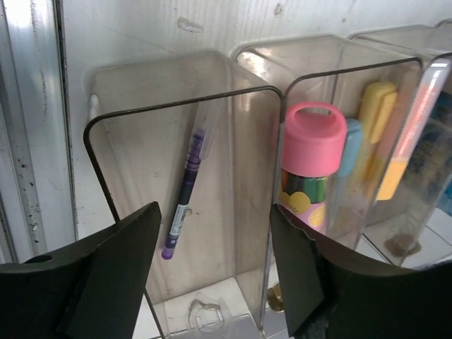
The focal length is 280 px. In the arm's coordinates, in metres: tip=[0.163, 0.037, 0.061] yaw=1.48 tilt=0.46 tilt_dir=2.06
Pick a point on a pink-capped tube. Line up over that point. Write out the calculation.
Pink-capped tube: pixel (315, 151)
Where the gripper would land: (192, 163)
Offset right in the picture ≈ 0.066 m
Offset up in the picture ≈ 0.016 m
Picture right, in the arm's axes = (cos(yaw), sin(yaw)) = (cos(1.48), sin(1.48)) = (0.091, 0.996)
Picture up, in the arm's axes = (-sin(yaw), cos(yaw)) = (-0.996, 0.091)
Move = offset right × picture right + offset up × picture up = 0.066 × (0.091, 0.996) + 0.016 × (-0.996, 0.091) = (-0.010, 0.067) m
Goal = tip + move = (0.163, 0.037) + (-0.010, 0.067) = (0.153, 0.104) m
Length of the move = √((-0.010)² + 0.067²) = 0.068 m
Lined up already (within 0.02 m)? 0.068 ≥ 0.02, so no
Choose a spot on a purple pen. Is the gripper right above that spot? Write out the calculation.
Purple pen: pixel (186, 191)
Where the gripper would land: (192, 163)
Offset right in the picture ≈ -0.006 m
Offset up in the picture ≈ -0.021 m
Picture right, in the arm's axes = (cos(yaw), sin(yaw)) = (cos(1.48), sin(1.48)) = (0.091, 0.996)
Picture up, in the arm's axes = (-sin(yaw), cos(yaw)) = (-0.996, 0.091)
Move = offset right × picture right + offset up × picture up = -0.006 × (0.091, 0.996) + (-0.021) × (-0.996, 0.091) = (0.020, -0.008) m
Goal = tip + move = (0.163, 0.037) + (0.020, -0.008) = (0.183, 0.029) m
Length of the move = √(0.020² + (-0.008)²) = 0.022 m
Lined up (within 0.02 m)? 0.022 ≥ 0.02, so no
